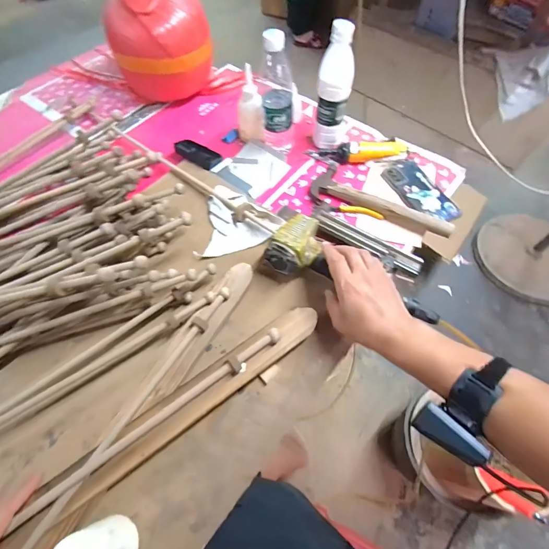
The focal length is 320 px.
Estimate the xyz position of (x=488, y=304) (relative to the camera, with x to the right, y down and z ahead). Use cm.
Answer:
(76.4, 10.7, 114.3)

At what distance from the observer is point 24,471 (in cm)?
41.3

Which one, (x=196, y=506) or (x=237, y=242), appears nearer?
(x=196, y=506)

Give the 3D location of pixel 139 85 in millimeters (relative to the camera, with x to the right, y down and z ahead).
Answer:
(-320, -447, 757)

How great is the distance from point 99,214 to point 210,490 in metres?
0.414

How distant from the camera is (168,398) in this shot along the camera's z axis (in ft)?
1.394

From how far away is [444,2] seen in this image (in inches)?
59.42

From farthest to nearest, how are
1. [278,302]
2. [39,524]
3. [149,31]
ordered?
[149,31], [278,302], [39,524]

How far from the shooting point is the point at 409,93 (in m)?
1.738

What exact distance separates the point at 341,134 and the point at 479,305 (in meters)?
0.846

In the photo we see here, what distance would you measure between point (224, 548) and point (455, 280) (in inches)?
44.12

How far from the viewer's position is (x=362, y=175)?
0.661 m

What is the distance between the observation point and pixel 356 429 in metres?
0.985

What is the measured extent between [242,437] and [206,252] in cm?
31.1

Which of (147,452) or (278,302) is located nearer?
(147,452)

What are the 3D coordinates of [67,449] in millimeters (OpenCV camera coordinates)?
(-274, 232, 424)

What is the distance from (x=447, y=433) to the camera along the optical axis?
0.317 metres

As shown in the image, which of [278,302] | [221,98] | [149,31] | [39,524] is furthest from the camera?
[221,98]

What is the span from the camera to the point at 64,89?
0.834m

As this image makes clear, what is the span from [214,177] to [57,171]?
0.275m

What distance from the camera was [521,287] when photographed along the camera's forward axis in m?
1.144

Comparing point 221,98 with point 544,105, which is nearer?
point 221,98

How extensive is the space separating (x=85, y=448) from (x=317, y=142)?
0.678m
